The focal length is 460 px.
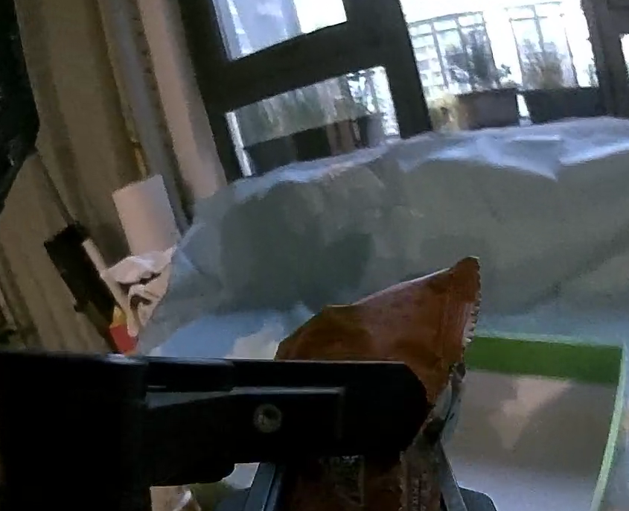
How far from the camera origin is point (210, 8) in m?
1.345

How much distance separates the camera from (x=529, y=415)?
12.31 inches

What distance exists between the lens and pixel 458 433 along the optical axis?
32.3cm

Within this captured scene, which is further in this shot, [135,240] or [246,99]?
[246,99]

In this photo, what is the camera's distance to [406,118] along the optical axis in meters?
1.253

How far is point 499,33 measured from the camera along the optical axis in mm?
1105

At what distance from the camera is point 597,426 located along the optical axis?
0.266 meters

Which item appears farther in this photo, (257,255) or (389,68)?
(389,68)

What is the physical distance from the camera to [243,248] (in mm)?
792

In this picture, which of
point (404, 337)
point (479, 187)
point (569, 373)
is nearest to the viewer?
point (404, 337)

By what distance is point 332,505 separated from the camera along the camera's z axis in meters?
0.100

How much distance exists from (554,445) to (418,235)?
1.219 ft

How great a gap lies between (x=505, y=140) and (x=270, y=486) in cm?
61.7

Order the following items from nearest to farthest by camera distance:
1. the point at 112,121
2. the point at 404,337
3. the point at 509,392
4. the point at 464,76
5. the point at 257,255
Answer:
the point at 404,337, the point at 509,392, the point at 257,255, the point at 464,76, the point at 112,121

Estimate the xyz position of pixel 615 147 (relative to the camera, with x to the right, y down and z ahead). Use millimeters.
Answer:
(367, -152, 479)

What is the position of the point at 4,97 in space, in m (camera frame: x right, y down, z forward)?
(-0.088, -0.049, 0.105)

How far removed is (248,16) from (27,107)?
4.738 feet

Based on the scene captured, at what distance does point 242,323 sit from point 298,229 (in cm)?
16.9

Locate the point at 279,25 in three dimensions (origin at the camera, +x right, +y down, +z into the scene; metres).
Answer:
(-0.121, -0.732, 1.332)

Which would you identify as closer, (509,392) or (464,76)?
(509,392)

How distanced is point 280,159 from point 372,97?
37.0 cm

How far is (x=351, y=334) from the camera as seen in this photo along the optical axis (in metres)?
0.109

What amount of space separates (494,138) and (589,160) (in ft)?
0.531
